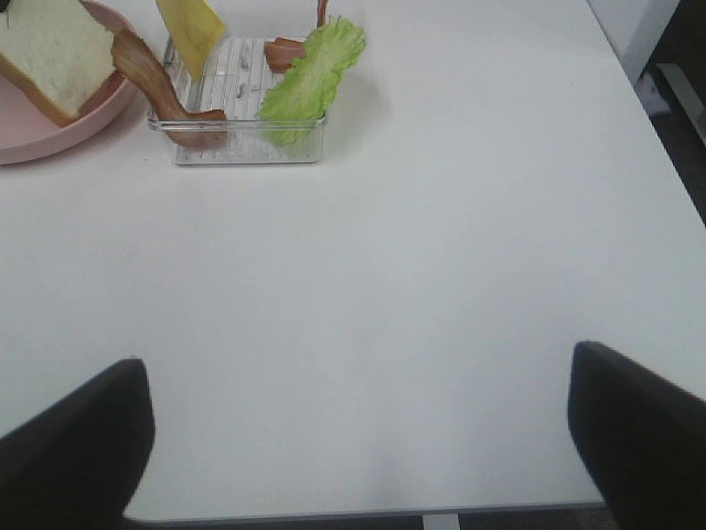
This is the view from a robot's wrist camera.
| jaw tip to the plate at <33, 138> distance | 43.7 cm |
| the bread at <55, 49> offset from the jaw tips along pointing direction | 37.9 cm |
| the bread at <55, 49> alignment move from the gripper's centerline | left 23.1 cm; up 5.9 cm |
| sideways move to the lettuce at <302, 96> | left 3.2 cm |
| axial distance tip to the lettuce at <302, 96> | 34.9 cm |
